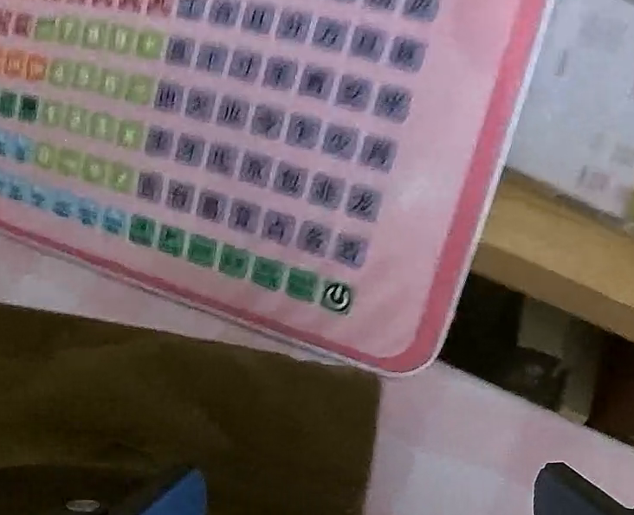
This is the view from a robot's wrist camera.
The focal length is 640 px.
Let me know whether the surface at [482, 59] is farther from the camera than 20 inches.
No

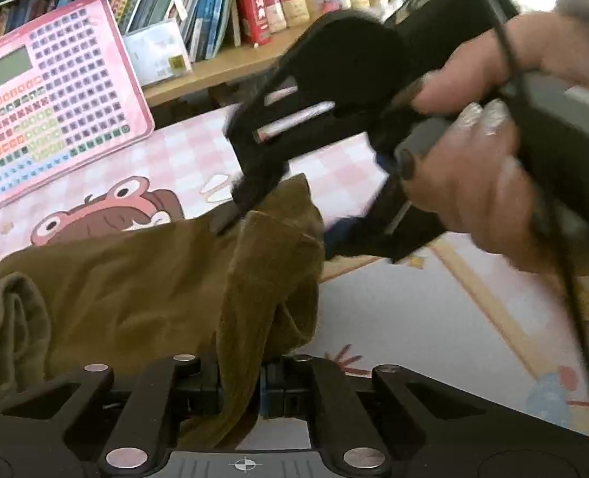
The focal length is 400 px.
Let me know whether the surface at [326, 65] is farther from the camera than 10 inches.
No

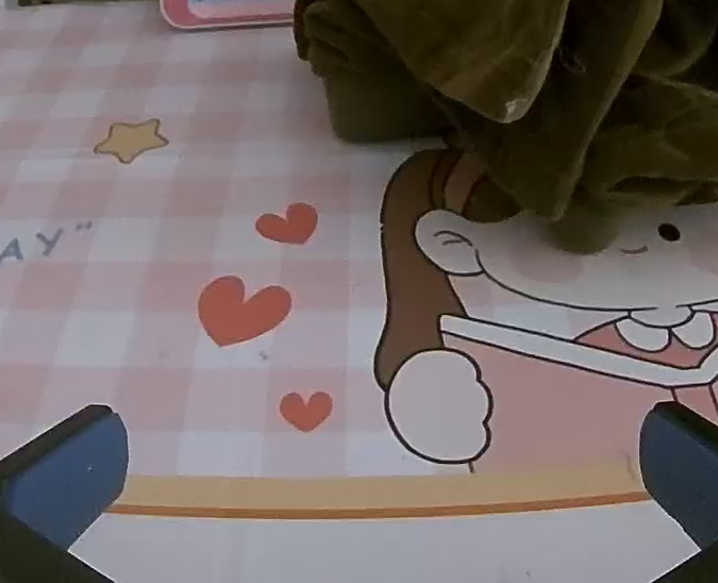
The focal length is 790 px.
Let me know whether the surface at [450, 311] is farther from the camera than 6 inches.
Yes

